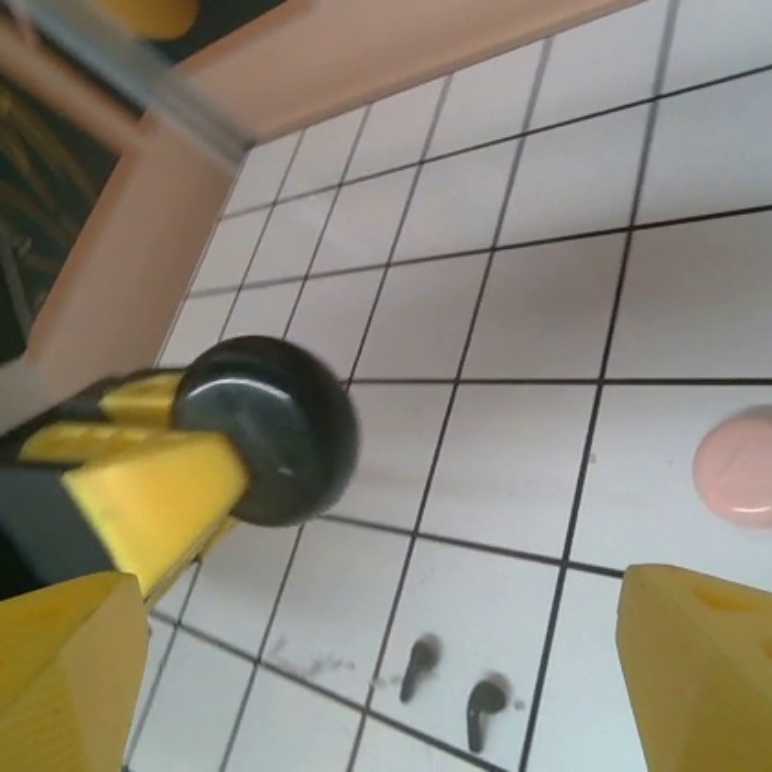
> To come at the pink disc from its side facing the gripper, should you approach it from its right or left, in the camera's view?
left
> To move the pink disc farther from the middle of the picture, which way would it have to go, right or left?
right
